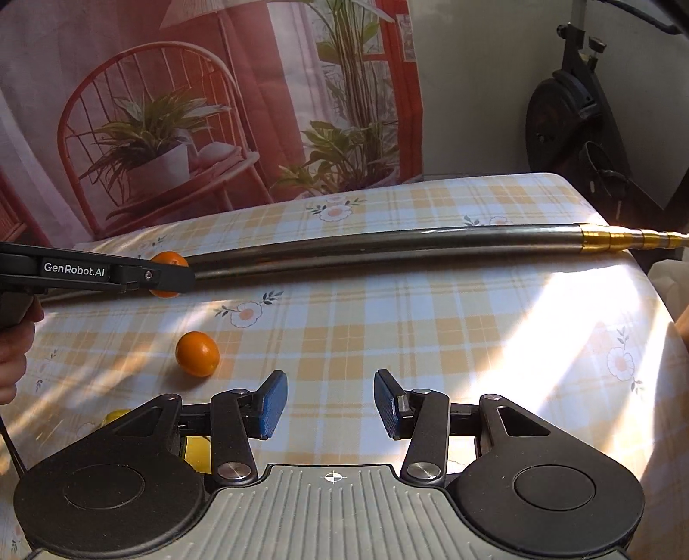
Q1. Measure the straight-line distance from the table seen at (x=474, y=345) to the long metal pole seen at (x=388, y=250). (in millimetres) A rough figure will do. Answer in a sentence.
A1. The distance of the table seen at (x=474, y=345) from the long metal pole seen at (x=388, y=250) is about 111 mm.

Q2. In this picture, how far from the camera is the spot at pixel (x=261, y=269) in millimetres? A rough figure will do. Answer in a sentence.
A2. The spot at pixel (x=261, y=269) sits 305 mm from the camera.

Q3. Could you check which is nearer to the camera, the table seen at (x=474, y=345) or the long metal pole seen at (x=388, y=250)? Answer in a sentence.
A3. Between the long metal pole seen at (x=388, y=250) and the table seen at (x=474, y=345), the nearer to the camera turns out to be the table.

Q4. Estimate how far from the lens the spot at pixel (x=558, y=301) is. (in millimetres) A rough figure will do. Answer in a sentence.
A4. The picture puts the spot at pixel (x=558, y=301) at a depth of 224 mm.

Q5. Give me the range from the camera to the spot at pixel (x=435, y=350). (in millimetres) A rough figure will do. Answer in a sentence.
A5. The spot at pixel (x=435, y=350) is at a depth of 225 mm.

